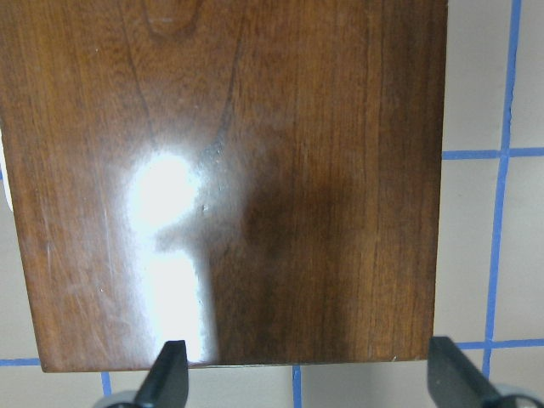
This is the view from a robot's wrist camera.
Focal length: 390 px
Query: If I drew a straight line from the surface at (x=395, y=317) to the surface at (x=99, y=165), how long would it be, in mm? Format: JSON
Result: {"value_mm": 207}
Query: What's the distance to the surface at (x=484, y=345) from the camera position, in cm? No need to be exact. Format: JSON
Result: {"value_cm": 49}
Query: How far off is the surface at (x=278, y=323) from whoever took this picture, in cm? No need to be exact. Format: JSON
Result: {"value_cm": 25}
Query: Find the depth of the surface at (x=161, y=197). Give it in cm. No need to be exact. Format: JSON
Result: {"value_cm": 24}
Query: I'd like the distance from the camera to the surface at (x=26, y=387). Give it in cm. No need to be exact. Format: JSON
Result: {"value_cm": 50}
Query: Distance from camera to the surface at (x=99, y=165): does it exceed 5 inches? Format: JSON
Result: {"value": true}
